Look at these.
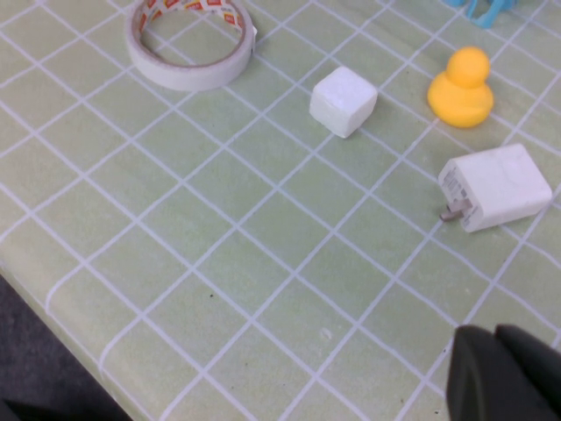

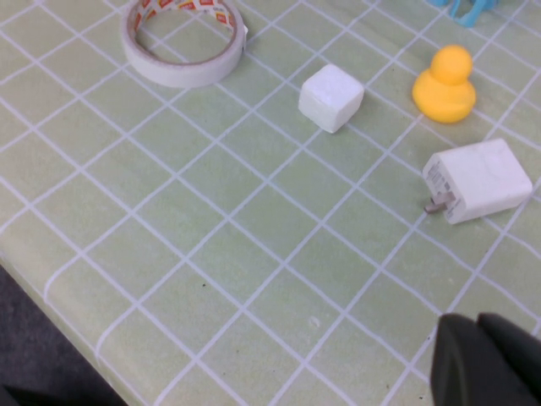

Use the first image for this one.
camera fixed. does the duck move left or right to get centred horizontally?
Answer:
left
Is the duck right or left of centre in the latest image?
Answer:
right
